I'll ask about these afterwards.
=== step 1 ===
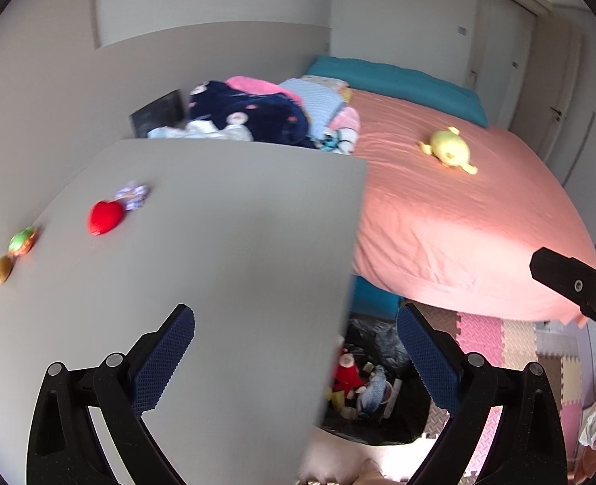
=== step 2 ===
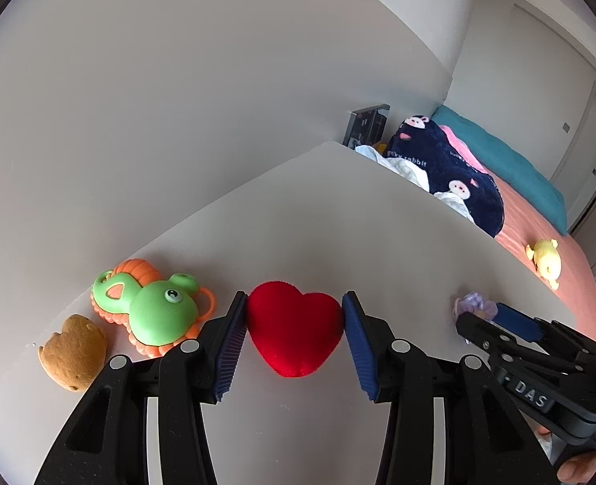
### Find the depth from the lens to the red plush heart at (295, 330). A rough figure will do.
4 inches.

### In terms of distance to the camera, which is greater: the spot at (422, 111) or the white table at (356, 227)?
The spot at (422, 111).

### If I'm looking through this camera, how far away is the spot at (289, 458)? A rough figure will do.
4 inches.

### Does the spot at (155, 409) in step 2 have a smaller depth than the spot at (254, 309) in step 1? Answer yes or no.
Yes.

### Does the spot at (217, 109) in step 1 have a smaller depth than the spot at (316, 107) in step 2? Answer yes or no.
No.

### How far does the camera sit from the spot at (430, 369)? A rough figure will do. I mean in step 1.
3 inches.

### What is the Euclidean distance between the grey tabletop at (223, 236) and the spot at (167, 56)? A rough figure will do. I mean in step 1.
22 inches.

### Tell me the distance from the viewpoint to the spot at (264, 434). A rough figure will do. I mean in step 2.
4 inches.

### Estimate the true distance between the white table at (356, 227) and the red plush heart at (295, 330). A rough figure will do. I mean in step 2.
5 inches.

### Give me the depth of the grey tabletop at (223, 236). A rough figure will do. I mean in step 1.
9 inches.

